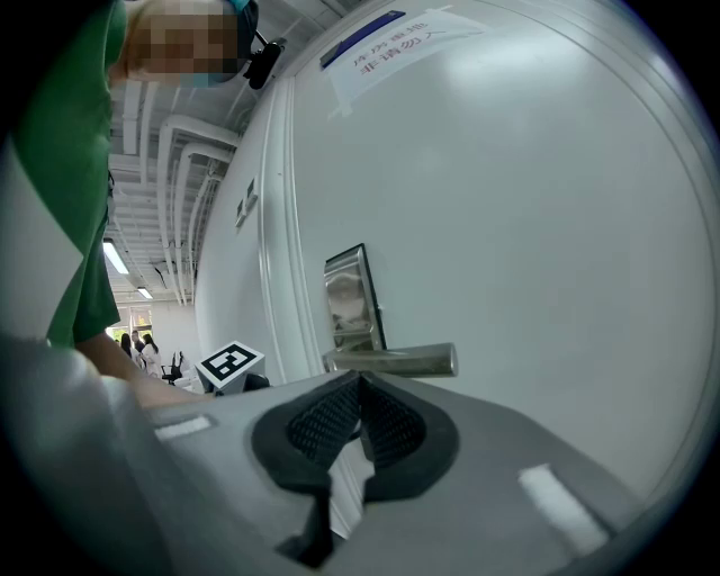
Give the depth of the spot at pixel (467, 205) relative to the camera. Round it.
0.14 metres
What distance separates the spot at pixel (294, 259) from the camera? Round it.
0.29 metres
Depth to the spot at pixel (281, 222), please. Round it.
0.31 metres
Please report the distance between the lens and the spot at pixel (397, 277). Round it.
0.18 metres
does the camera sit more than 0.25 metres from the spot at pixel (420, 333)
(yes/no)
no
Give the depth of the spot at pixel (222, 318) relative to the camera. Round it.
0.77 metres
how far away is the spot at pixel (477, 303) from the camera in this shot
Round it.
0.14 metres
